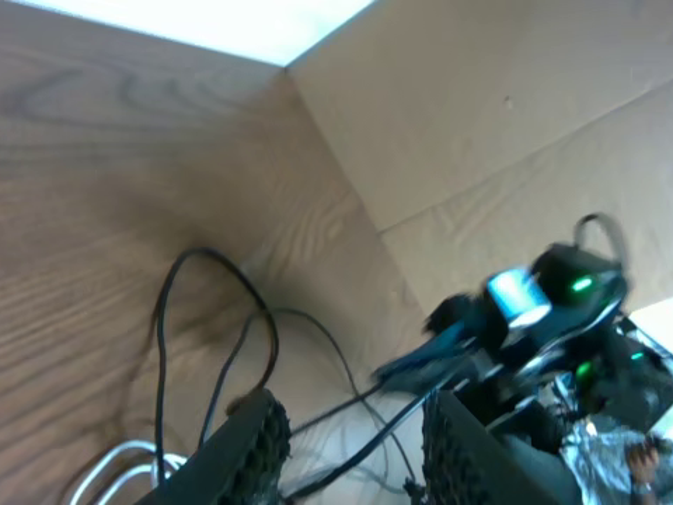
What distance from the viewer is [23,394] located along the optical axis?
0.896 feet

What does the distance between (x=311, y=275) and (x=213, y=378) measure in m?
0.28

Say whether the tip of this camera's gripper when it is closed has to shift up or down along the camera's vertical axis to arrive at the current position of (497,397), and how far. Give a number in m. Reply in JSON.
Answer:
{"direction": "down", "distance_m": 0.077}

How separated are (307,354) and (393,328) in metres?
0.31

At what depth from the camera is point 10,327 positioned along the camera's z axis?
0.28 metres

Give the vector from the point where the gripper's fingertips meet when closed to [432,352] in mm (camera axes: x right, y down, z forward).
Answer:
(68, 41, 241)

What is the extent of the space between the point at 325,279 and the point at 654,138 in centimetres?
69.8

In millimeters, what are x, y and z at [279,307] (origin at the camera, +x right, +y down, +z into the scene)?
(-67, 66, 549)

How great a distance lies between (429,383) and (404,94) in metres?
0.74

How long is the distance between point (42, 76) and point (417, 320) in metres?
0.78

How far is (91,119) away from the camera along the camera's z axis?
16.75 inches

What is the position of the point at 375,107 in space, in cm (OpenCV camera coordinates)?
(8.2, -30.7, 96.2)

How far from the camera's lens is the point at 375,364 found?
27.70 inches

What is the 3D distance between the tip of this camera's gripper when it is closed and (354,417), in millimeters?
515

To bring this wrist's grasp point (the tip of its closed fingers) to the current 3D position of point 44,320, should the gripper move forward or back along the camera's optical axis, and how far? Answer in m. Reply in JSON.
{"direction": "forward", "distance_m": 0.209}

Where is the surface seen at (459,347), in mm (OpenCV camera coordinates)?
(93, 71, 340)

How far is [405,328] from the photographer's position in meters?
0.90

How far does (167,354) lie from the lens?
376mm

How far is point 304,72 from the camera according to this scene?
97.7cm

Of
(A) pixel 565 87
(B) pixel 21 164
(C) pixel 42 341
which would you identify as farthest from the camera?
(A) pixel 565 87

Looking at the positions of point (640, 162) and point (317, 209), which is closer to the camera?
point (317, 209)

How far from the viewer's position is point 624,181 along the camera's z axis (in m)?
0.88

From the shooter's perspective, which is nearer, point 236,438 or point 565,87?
point 236,438

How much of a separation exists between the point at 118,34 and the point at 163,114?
0.333ft

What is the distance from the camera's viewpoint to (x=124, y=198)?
1.358 feet

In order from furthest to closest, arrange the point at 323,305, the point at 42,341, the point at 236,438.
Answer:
the point at 323,305
the point at 42,341
the point at 236,438

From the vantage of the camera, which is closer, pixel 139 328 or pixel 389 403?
pixel 139 328
